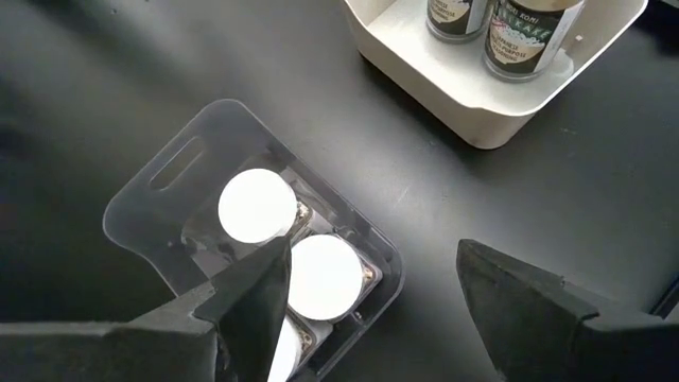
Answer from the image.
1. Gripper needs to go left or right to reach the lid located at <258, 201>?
That's left.
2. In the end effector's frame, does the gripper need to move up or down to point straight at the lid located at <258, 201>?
Go down.
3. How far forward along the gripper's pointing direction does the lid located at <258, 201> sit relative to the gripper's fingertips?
Something like 9.2 cm.
